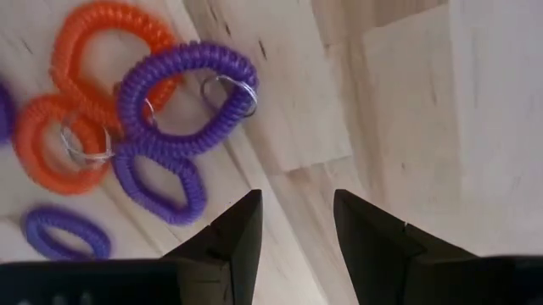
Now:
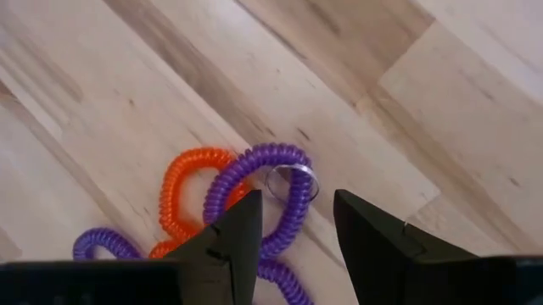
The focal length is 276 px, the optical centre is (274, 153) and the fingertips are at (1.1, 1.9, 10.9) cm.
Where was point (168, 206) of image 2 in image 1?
[66, 60]
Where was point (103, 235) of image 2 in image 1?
out of view
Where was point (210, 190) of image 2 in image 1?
[134, 71]
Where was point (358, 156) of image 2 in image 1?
[305, 97]
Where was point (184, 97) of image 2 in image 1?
out of view
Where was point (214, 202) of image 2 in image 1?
[135, 87]
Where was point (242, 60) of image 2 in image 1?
out of view
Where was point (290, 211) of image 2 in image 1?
[218, 123]
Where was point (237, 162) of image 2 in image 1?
[176, 50]
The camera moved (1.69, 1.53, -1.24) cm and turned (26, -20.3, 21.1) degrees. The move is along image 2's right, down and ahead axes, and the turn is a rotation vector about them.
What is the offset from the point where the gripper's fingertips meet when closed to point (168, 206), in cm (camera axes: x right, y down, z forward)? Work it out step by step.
Same point in image 1: (66, 60)
Lens distortion: small
Corrected for the turn = (66, 60) rotated by (-26, 20.3, -21.1) degrees = (195, 243)
Disparity in y = 243 - 206 = 37 px
Pixels from centre = 243 - 153 = 90 px
Depth = (focal length · move down - pixels from centre · move ahead) / disparity = (276 · 1.53 - 90 · (-1.24)) / 37 = (422.28 - (-111.6)) / 37 = 533.88 / 37 = 14.4 cm
Right of the camera = (x - centre x) · depth / focal length = (168 - 274) · 14.4 / 276 = -5.5 cm
Down from the camera = (y - centre y) · depth / focal length = (206 - 153) · 14.4 / 276 = 2.8 cm
Offset = (right, down, depth) - fingertips = (-5.5, 2.8, 14.4) - (1.1, 1.9, 10.9) = (-6.6, 0.9, 3.5) cm
Between the fingers? no
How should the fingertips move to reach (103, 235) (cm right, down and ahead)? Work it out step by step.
Same point in image 1: out of view, so can't triangulate
Depth by eye ≈ 16.8 cm
Right of the camera ≈ -10.6 cm
Down from the camera ≈ 5.1 cm
Offset = (right, down, depth) - fingertips = (-10.6, 5.1, 16.8) - (1.1, 1.9, 10.9) = (-11.7, 3.2, 5.9) cm
Between the fingers? no
